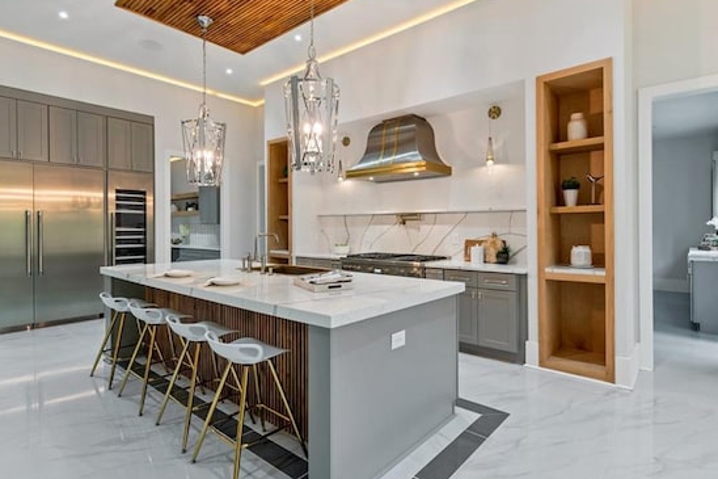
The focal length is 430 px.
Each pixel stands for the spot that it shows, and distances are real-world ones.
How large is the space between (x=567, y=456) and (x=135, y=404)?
9.48 ft

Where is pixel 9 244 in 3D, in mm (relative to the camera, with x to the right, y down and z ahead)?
(-4141, 58, 5123)

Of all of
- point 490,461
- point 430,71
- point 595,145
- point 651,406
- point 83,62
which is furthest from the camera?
point 83,62

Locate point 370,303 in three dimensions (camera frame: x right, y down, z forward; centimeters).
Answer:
(6, 32, 215)

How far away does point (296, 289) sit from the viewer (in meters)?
2.63

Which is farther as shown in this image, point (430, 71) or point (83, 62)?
point (83, 62)

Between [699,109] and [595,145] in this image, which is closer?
[595,145]

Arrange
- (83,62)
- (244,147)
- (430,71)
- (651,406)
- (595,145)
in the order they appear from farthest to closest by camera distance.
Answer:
(244,147)
(83,62)
(430,71)
(595,145)
(651,406)

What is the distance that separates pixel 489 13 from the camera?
4035 mm

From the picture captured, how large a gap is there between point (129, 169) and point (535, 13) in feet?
18.0

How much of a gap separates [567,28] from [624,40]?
1.50 ft

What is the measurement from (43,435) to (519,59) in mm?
4610

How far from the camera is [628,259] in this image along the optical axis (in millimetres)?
3388

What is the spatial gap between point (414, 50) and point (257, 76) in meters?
2.79

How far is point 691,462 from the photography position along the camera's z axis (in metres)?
2.33

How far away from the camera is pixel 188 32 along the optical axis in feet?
13.8

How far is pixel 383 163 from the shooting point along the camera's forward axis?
4.94 m

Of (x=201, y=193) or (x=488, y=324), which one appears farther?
(x=201, y=193)

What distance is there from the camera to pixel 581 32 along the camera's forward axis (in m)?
3.52

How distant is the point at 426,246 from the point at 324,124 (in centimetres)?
285

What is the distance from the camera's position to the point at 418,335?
2.58 metres

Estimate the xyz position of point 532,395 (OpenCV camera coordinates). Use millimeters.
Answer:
(1318, 1180, 3263)

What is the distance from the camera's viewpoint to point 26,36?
5074mm
